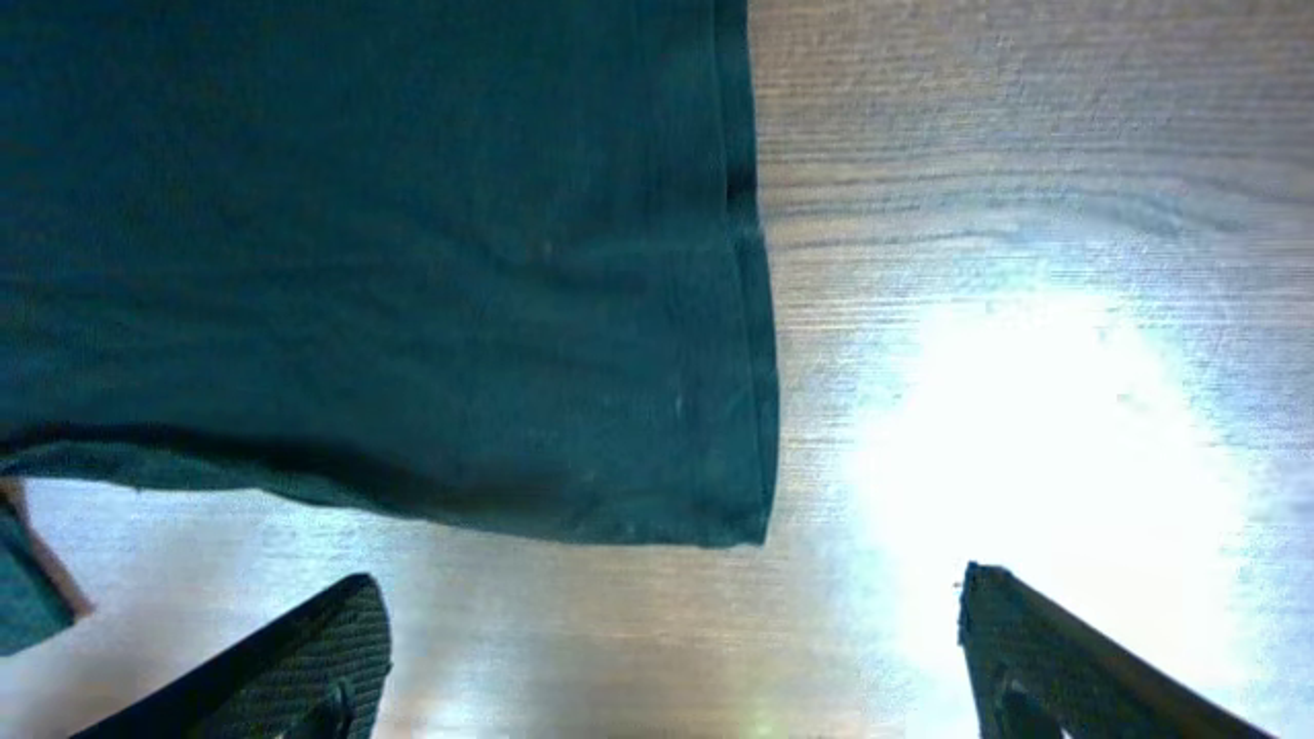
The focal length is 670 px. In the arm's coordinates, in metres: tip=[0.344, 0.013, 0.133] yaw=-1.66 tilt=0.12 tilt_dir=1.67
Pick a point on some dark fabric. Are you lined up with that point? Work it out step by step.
Dark fabric: pixel (384, 296)
Going straight down, the gripper lands at: (702, 289)
Error right in the image ≈ -0.113 m
Error up in the image ≈ -0.008 m
Image right, in the arm's axes = (cos(yaw), sin(yaw)) = (cos(-1.66), sin(-1.66)) = (-0.089, -0.996)
Image up, in the arm's axes = (-sin(yaw), cos(yaw)) = (0.996, -0.089)
Move = error right × image right + error up × image up = -0.113 × (-0.089, -0.996) + (-0.008) × (0.996, -0.089) = (0.002, 0.113) m
New position = tip + move = (0.344, 0.013) + (0.002, 0.113) = (0.346, 0.126) m
Length of the move = √(0.002² + 0.113²) = 0.113 m
Lined up (within 0.02 m)? 0.113 ≥ 0.02, so no
